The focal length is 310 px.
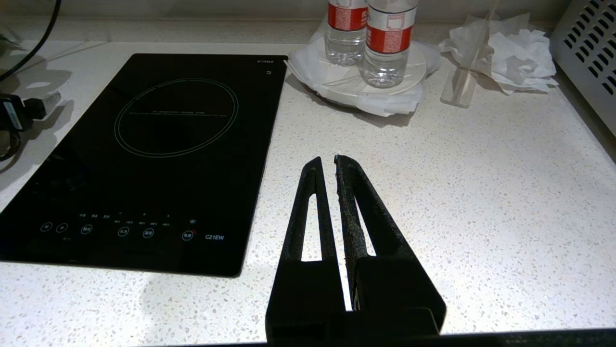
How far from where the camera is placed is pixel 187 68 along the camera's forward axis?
55.3cm

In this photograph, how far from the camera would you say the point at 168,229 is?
1.146 ft

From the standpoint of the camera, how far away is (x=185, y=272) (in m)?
0.32

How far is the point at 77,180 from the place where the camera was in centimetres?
39.8

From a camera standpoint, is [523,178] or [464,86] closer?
[523,178]

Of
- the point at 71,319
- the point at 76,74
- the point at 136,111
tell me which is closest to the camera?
the point at 71,319

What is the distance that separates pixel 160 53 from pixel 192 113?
20.4 cm

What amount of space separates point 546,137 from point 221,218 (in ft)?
1.49

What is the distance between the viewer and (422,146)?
427mm

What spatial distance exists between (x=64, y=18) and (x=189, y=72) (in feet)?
1.04

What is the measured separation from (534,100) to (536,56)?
7.9cm

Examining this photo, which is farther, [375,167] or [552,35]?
[552,35]

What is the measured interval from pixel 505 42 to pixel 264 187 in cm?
44.7

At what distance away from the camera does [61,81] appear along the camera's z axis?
54.8 cm

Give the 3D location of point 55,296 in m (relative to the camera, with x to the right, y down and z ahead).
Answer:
(-0.253, 0.122, 0.310)

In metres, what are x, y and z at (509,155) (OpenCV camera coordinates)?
(0.270, -0.026, 0.415)

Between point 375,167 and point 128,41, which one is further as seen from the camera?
point 128,41

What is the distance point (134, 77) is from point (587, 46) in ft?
2.36

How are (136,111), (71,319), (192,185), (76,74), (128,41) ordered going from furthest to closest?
(128,41), (76,74), (136,111), (192,185), (71,319)

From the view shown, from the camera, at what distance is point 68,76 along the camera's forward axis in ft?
1.82

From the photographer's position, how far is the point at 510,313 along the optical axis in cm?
28.9

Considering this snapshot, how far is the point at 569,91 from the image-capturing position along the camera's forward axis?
49.7cm

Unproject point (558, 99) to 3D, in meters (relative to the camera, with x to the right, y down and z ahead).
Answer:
(0.393, -0.119, 0.484)
